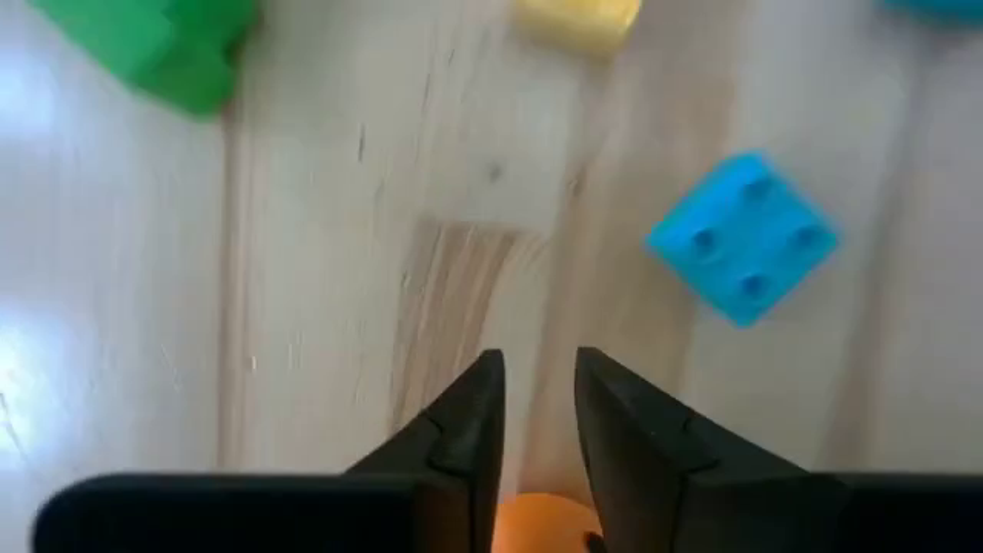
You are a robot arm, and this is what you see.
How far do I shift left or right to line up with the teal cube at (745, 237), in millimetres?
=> 51 millimetres to the right
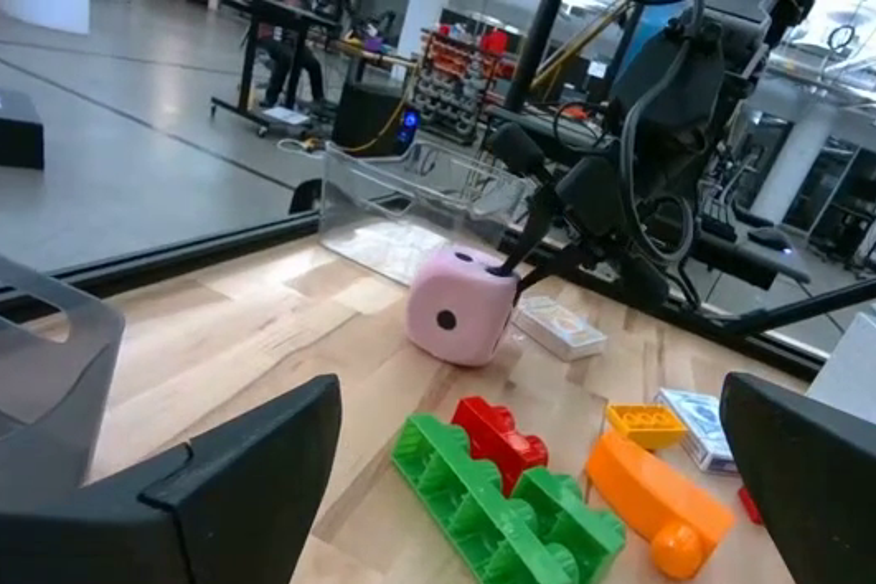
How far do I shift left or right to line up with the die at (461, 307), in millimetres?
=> 33 millimetres to the left
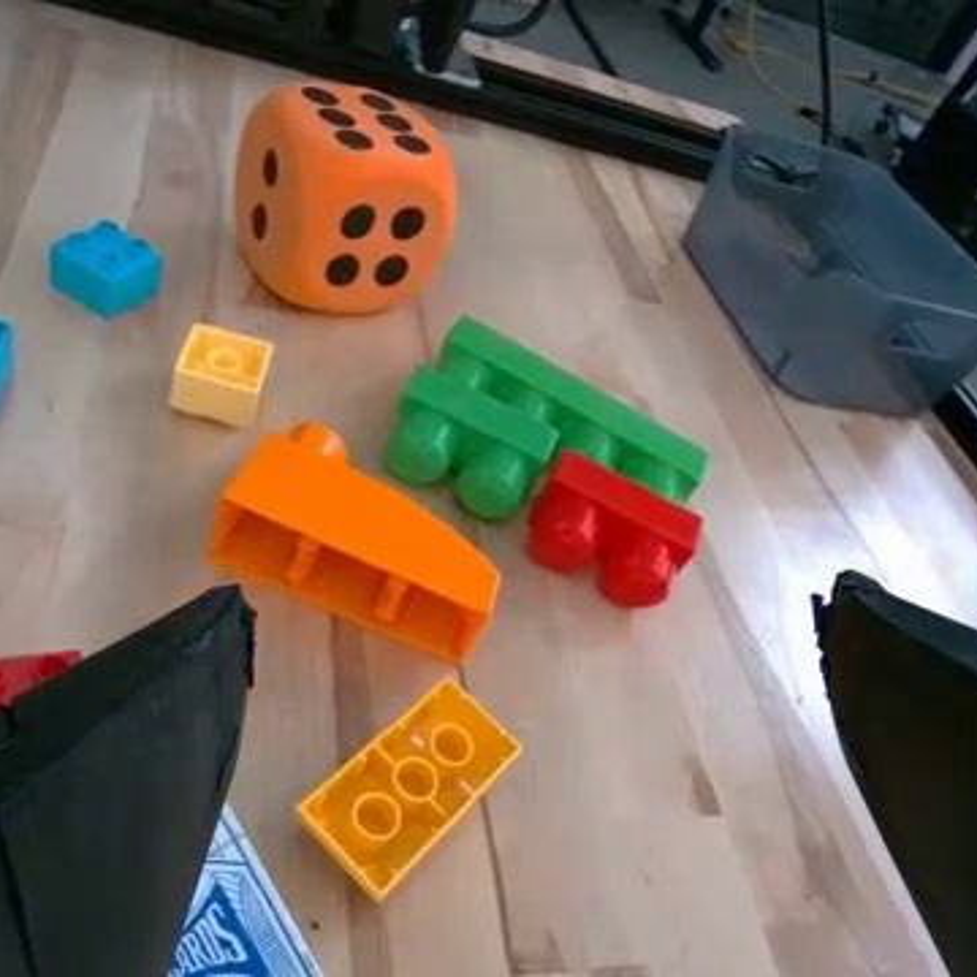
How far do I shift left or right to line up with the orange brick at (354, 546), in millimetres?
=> 48 millimetres to the left
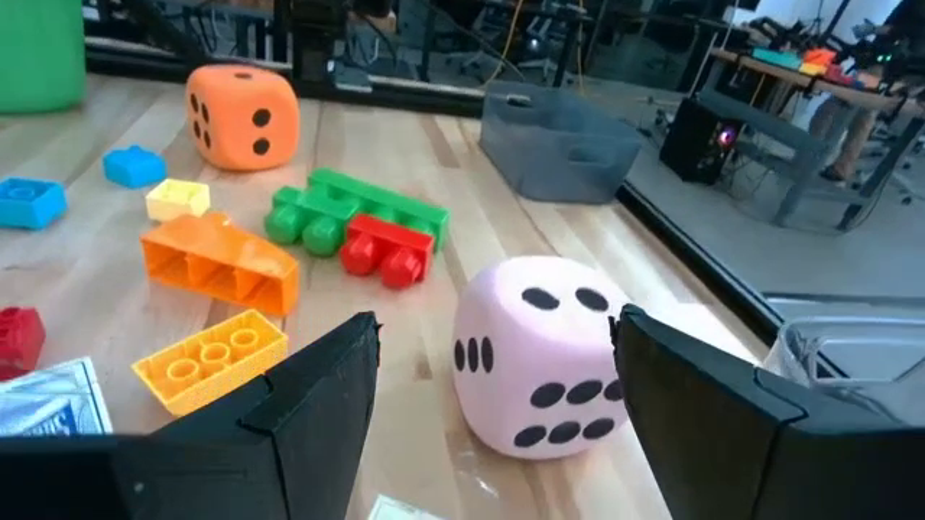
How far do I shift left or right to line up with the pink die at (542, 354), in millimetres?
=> 25 millimetres to the right
